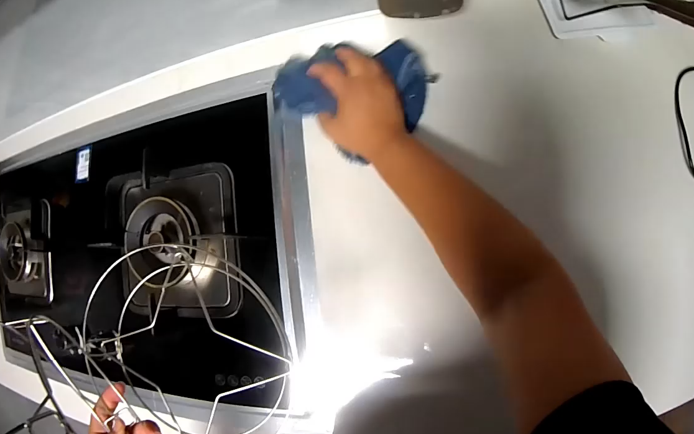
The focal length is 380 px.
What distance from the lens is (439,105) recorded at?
1.438 feet

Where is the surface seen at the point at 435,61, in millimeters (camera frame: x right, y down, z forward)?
(114, -192, 446)

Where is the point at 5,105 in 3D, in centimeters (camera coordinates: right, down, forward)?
(-81.3, -23.7, 61.1)

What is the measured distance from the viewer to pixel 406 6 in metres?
0.367

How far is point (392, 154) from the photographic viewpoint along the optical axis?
1.235 ft

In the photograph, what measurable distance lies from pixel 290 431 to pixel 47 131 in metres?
0.688

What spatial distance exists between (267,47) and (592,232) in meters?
0.477

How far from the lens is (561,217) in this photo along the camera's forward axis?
390 mm

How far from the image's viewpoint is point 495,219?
1.002 feet

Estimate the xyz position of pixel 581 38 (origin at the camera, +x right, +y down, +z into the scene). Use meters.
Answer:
(0.312, -0.222, 0.393)

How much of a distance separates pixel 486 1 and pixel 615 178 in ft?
0.926

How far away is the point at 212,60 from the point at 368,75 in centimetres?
25.4

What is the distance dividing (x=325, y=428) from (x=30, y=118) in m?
0.832

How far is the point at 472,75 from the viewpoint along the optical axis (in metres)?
0.429

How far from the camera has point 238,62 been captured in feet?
1.611

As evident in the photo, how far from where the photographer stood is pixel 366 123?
390mm

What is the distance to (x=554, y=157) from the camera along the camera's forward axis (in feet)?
1.316

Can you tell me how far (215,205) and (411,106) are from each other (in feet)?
0.899
